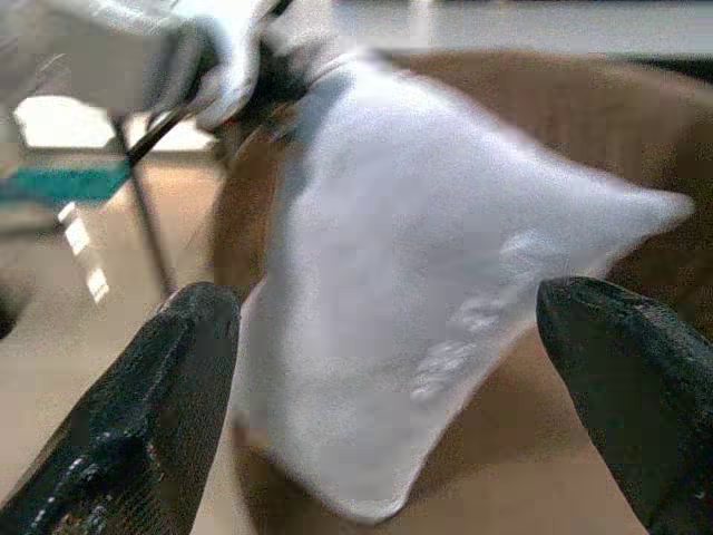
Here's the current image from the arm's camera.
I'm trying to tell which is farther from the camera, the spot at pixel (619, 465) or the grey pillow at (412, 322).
The grey pillow at (412, 322) sits farther back.
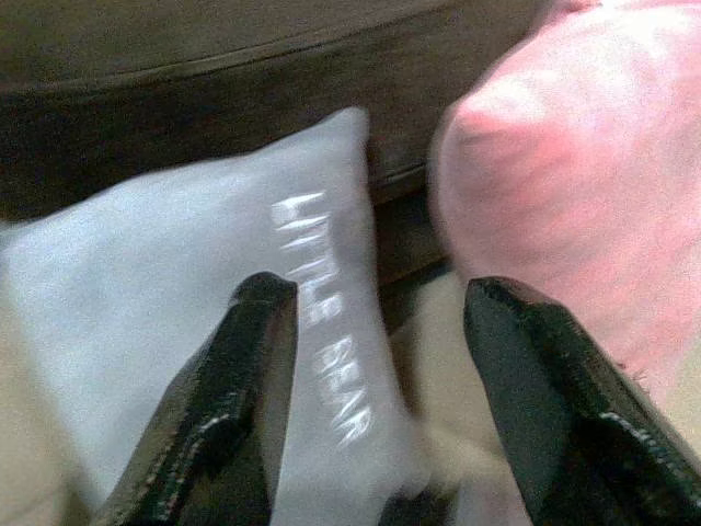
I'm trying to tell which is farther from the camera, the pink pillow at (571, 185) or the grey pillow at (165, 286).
The grey pillow sits farther back.
